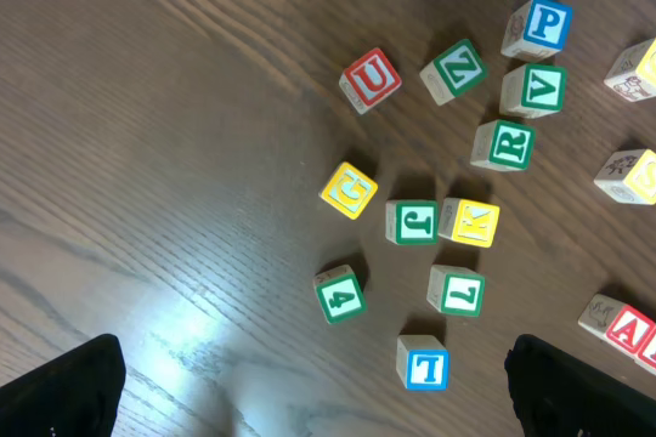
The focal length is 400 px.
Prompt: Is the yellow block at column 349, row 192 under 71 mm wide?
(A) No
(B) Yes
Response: B

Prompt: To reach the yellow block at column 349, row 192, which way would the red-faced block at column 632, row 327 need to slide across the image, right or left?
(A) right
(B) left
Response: B

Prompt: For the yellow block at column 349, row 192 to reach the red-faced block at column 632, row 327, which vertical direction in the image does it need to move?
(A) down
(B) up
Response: A

